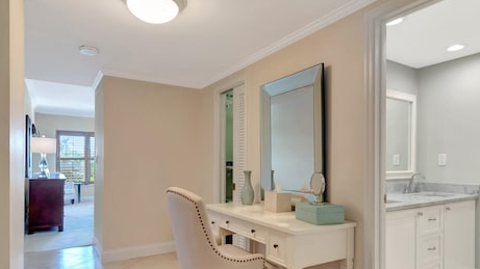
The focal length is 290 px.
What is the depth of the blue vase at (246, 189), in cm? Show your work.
Opposite edges: (247, 170), (247, 205)
Physical size ≈ 32.0 cm
Size in pixels = 205 − 170 = 35 px
Distance from the camera = focal length × physical size ÷ size in pixels = 290 × 32.0 ÷ 35 = 265.1 cm
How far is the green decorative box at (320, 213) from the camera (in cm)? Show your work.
Opposite edges: (295, 212), (345, 214)
Physical size ≈ 31.9 cm
Size in pixels = √((345 − 295)² + (214 − 212)²) = 50 px
Distance from the camera = focal length × physical size ÷ size in pixels = 290 × 31.9 ÷ 50 = 185.0 cm
